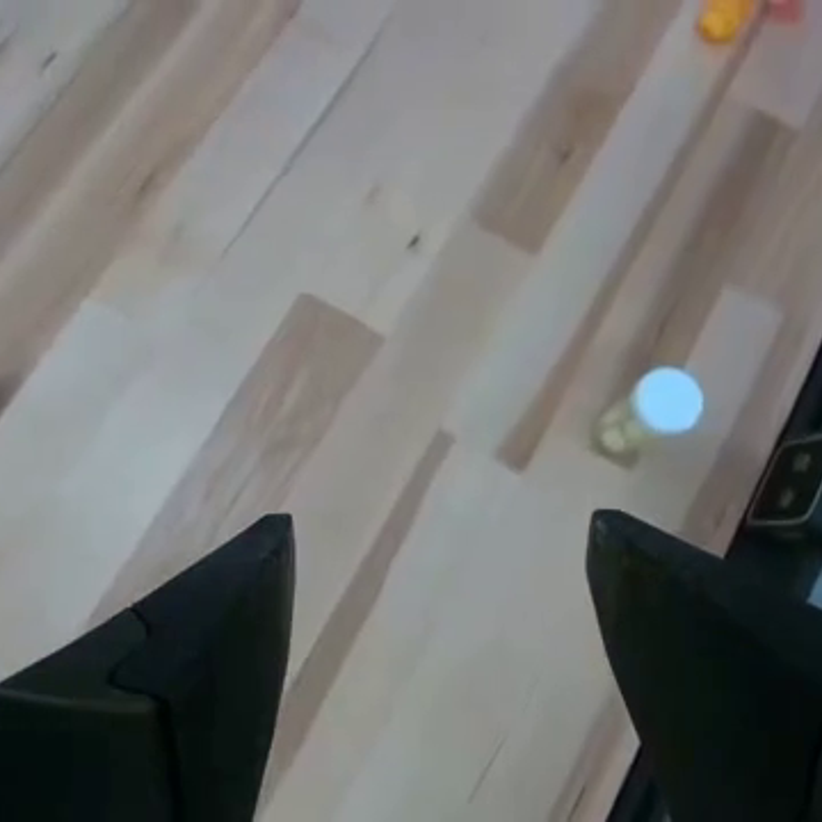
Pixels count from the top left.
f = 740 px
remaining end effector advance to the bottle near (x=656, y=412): 6.9 inches
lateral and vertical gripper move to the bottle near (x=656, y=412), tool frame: 3.9 inches right / 1.6 inches down
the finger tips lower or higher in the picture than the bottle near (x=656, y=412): lower
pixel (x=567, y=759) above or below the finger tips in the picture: below
